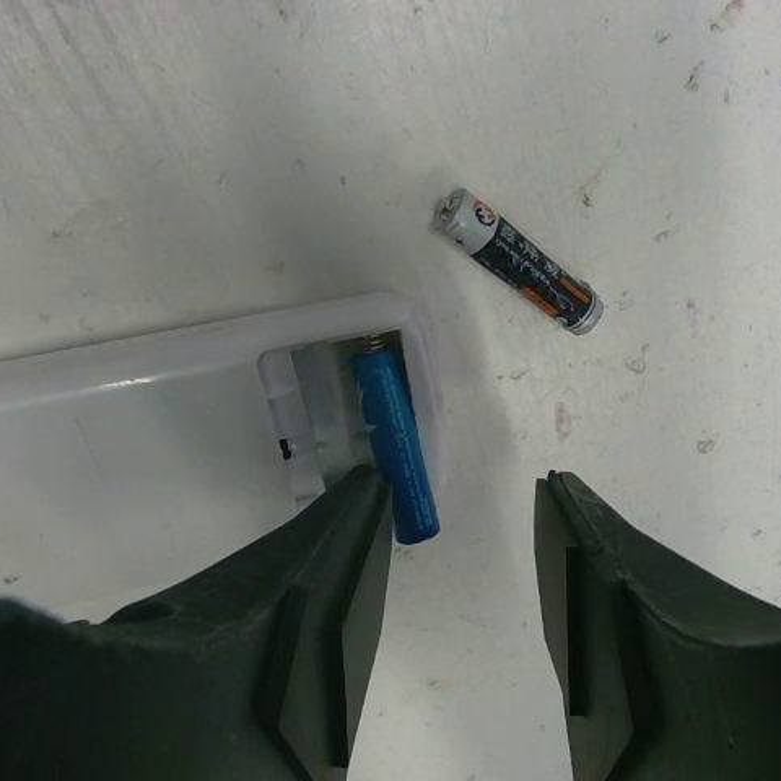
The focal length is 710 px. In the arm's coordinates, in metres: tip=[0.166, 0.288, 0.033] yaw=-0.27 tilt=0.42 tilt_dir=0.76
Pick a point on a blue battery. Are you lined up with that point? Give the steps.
Blue battery: pixel (386, 405)
Where the gripper would land: (444, 430)
Error right in the picture ≈ -0.015 m
Error up in the picture ≈ 0.016 m
Picture right, in the arm's axes = (cos(yaw), sin(yaw)) = (cos(-0.27), sin(-0.27)) = (0.964, -0.267)
Picture up, in the arm's axes = (-sin(yaw), cos(yaw)) = (0.267, 0.964)
Move = error right × picture right + error up × picture up = -0.015 × (0.964, -0.267) + 0.016 × (0.267, 0.964) = (-0.010, 0.019) m
Goal = tip + move = (0.166, 0.288) + (-0.010, 0.019) = (0.156, 0.307) m
Distance to move = √((-0.010)² + 0.019²) = 0.021 m
Lined up (within 0.02 m)? 0.021 ≥ 0.02, so no
